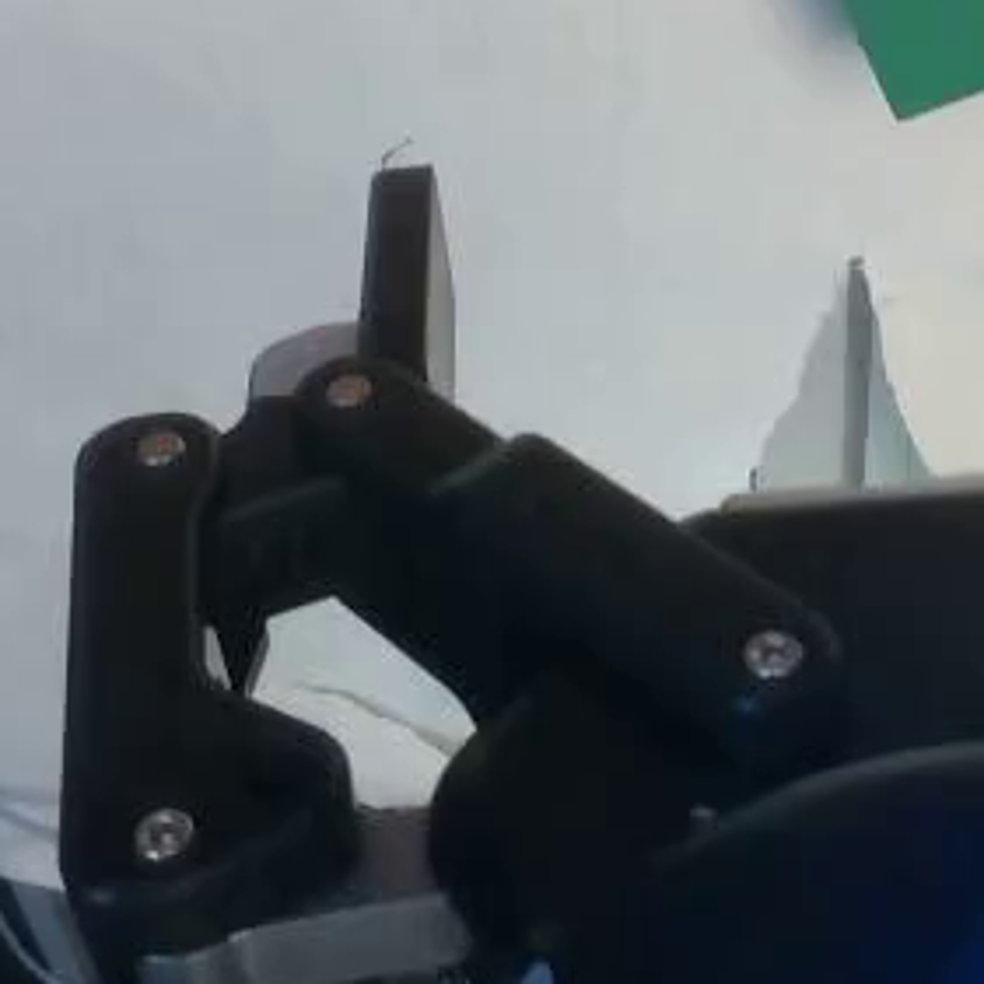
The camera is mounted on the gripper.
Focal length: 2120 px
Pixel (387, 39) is 0.0 centimeters above the table.
